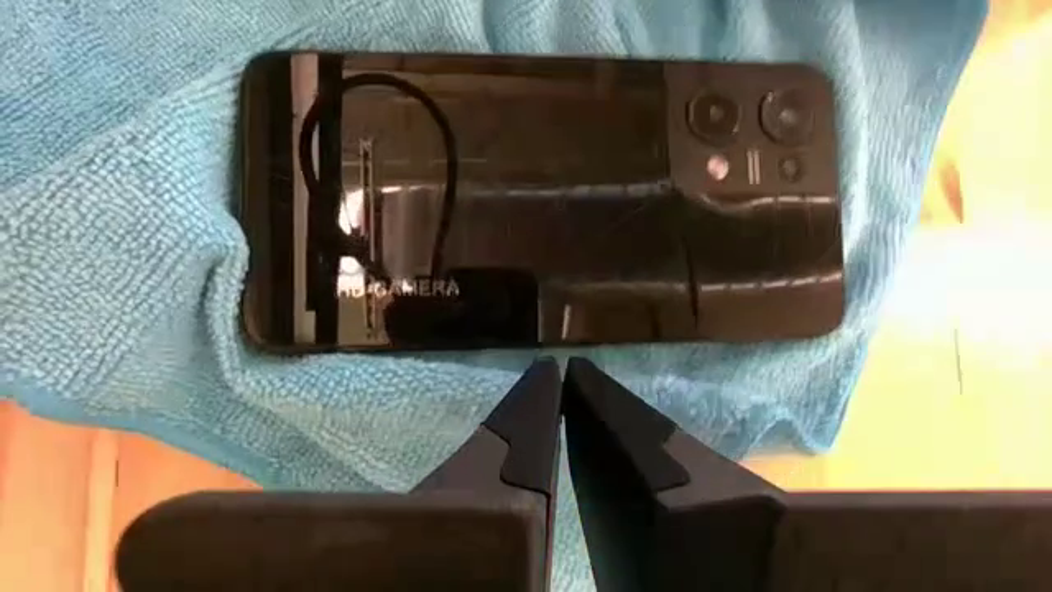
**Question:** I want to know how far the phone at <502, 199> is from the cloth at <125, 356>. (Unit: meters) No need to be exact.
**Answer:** My estimate is 0.09 meters.

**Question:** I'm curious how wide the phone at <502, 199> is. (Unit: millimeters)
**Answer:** The phone at <502, 199>: about 72 millimeters.

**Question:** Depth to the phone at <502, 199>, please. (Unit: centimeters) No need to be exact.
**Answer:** About 13 centimeters from the camera.

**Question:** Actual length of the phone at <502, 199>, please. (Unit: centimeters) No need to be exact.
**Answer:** Approximately 15 centimeters.

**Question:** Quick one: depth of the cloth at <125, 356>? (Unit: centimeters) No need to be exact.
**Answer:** 12 centimeters.

